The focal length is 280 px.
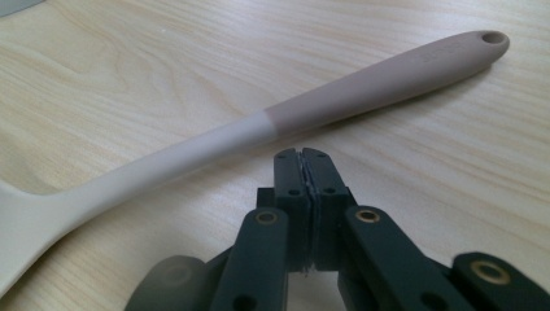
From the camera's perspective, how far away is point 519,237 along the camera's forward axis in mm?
110

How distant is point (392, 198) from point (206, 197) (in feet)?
0.260

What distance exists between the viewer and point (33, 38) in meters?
0.175

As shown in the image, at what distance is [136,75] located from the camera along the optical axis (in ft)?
0.513

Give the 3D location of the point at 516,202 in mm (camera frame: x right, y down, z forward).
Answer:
(100, 20, 116)

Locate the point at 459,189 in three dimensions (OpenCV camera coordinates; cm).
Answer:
(7.9, 1.5, 11.9)

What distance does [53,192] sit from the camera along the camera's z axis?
0.127m

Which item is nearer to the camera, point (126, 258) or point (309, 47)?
point (126, 258)

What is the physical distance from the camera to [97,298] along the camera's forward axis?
10.8 centimetres

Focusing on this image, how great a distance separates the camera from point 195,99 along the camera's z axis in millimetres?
147

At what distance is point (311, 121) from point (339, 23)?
0.077 m

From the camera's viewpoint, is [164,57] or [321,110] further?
[164,57]

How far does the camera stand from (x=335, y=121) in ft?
0.437

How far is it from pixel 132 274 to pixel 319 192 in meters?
0.085

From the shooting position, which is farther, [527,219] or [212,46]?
[212,46]

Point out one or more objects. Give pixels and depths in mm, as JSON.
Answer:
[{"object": "ladle handle", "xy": [363, 88], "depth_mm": 129}]

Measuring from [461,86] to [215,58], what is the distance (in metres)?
0.131

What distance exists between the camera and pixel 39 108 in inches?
5.91
